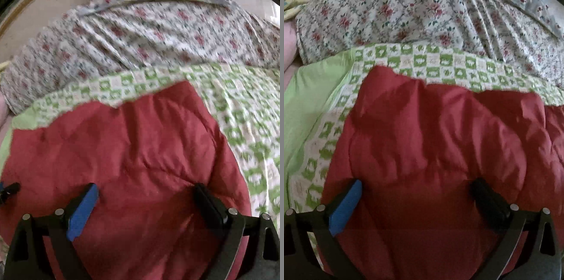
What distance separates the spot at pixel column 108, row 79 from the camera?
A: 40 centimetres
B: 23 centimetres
A: 40 centimetres

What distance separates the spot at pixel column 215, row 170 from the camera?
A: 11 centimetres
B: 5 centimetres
A: 11 centimetres

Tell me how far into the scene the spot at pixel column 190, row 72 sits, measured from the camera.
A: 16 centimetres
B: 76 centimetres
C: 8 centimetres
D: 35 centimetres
D: 35 centimetres

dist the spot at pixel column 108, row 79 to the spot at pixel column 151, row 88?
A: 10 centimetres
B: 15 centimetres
B: 15 centimetres

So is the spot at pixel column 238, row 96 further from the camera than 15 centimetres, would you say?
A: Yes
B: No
A: Yes

